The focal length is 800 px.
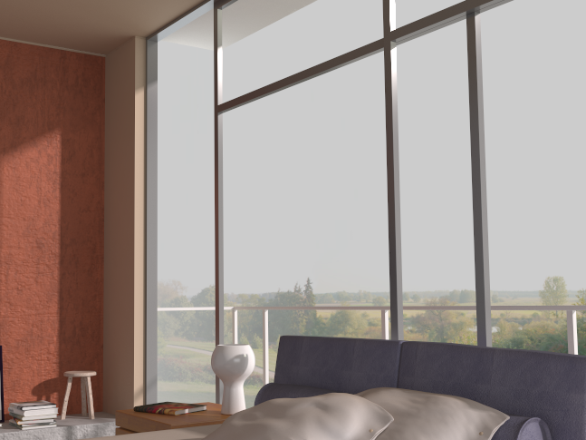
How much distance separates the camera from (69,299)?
6.23m

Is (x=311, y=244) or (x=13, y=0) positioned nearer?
(x=13, y=0)

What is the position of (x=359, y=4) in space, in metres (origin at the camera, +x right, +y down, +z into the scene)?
(1.92, -6.24, 23.49)

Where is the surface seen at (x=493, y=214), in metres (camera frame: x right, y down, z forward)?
(5.60, -0.15, 22.63)

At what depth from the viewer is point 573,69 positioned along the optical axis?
75.1 feet

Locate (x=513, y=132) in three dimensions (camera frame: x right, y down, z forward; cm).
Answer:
(620, -245, 2283)

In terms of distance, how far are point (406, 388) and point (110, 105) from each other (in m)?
4.19

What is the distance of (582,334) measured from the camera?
22153 mm

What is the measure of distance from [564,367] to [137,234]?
400 cm

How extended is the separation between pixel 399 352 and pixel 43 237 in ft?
12.5

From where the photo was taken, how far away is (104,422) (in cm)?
573

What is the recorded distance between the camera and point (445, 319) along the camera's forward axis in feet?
73.6

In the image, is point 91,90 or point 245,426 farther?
point 91,90

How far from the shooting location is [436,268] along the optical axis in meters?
22.6

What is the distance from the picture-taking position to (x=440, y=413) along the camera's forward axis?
2.61 meters

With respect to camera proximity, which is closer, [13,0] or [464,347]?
[464,347]

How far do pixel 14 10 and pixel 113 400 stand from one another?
296 cm

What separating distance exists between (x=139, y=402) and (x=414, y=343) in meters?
3.31

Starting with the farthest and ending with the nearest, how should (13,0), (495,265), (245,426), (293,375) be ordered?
(495,265) > (13,0) > (293,375) > (245,426)

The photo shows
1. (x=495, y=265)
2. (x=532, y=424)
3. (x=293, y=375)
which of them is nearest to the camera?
(x=532, y=424)

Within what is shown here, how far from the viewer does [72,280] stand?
626 centimetres

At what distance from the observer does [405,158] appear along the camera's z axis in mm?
22948

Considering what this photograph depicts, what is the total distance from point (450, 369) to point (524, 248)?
20.4 meters
